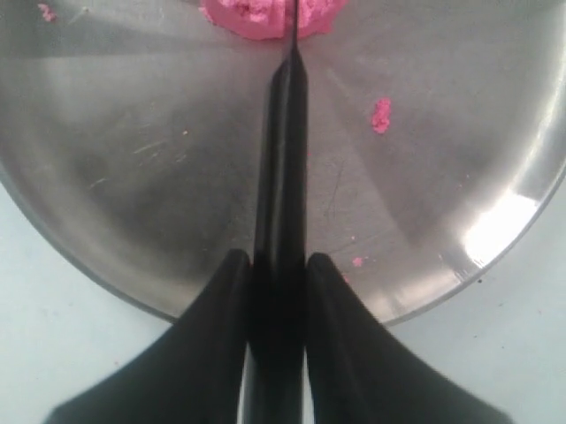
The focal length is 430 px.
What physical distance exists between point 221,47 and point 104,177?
6.6 centimetres

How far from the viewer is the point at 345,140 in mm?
177

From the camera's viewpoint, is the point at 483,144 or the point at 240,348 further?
the point at 483,144

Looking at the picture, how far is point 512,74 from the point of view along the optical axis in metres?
0.18

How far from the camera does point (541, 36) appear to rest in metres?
0.18

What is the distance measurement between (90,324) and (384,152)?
0.14 m

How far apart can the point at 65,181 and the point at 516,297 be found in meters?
0.20

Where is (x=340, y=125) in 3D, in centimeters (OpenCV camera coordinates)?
(2.4, -2.7, 17.6)

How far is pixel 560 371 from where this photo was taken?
214mm

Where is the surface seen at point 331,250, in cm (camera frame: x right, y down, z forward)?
(2.0, 2.4, 18.0)

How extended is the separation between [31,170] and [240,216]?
0.08 metres

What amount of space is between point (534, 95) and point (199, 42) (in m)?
0.14

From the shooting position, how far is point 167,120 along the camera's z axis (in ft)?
0.55

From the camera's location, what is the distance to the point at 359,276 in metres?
0.18

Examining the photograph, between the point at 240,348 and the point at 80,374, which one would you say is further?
the point at 80,374

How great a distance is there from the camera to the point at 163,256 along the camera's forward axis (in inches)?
6.71

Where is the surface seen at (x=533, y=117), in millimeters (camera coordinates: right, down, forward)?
(104, -31, 183)

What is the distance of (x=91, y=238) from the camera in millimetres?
165

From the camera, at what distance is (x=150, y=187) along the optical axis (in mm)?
168

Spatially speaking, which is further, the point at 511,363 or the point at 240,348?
the point at 511,363

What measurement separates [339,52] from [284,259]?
9.6 centimetres
